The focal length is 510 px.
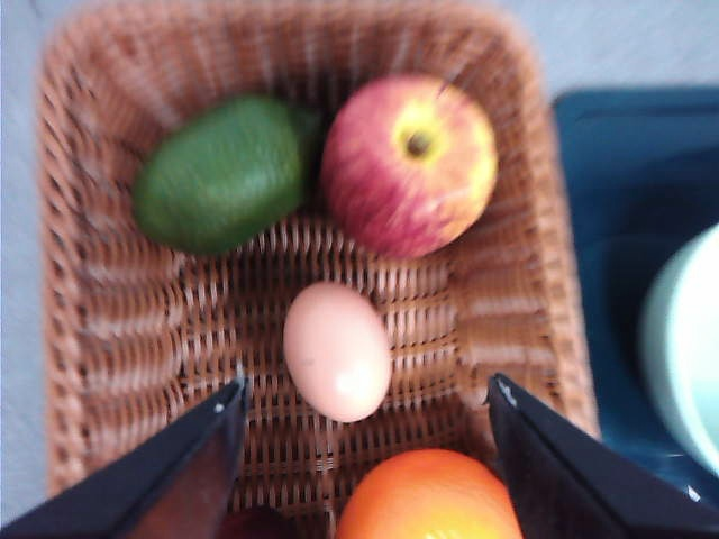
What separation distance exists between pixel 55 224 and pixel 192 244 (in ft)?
0.152

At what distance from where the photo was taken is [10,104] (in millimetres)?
249

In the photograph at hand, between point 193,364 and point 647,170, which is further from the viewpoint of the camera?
point 647,170

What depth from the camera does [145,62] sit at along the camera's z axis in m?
0.213

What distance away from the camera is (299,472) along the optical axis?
236 millimetres

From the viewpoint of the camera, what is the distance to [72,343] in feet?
0.590

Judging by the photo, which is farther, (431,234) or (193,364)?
(193,364)

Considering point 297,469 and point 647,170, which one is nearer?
point 297,469

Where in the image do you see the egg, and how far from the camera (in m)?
[337,349], 0.204 m

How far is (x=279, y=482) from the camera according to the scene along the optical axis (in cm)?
23.4

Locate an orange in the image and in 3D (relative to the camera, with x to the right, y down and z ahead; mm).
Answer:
(426,499), at (19, 85, 190)

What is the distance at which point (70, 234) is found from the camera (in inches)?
7.20

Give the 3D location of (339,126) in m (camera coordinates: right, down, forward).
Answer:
(-0.013, -0.054, 0.192)

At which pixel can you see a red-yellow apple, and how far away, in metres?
(409, 162), 0.187 metres

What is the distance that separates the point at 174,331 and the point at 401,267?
109mm

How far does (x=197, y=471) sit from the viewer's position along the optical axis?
3.69 inches

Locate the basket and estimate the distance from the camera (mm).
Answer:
(101, 326), 193 mm

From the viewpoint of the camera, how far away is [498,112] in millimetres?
226

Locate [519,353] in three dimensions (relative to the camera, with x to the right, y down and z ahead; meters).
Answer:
(0.063, 0.036, 0.220)

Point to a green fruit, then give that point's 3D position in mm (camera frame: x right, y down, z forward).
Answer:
[219, 172], at (-58, -36, 191)

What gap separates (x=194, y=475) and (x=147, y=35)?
0.180 m

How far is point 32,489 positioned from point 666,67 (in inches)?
15.58
